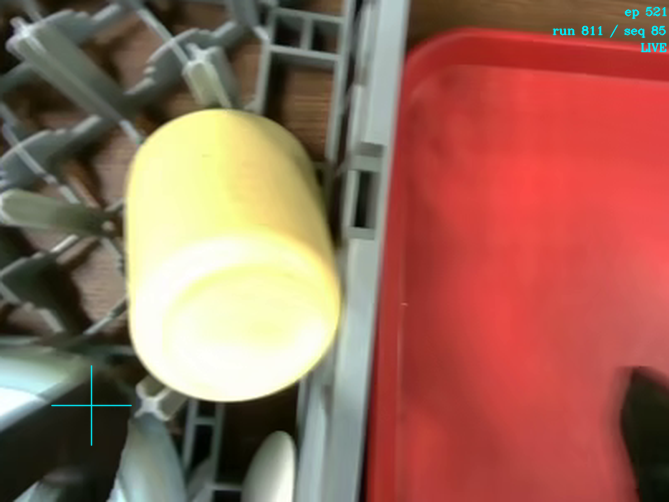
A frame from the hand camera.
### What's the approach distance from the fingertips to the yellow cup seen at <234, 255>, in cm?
about 4.6 cm

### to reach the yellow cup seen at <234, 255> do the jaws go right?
no

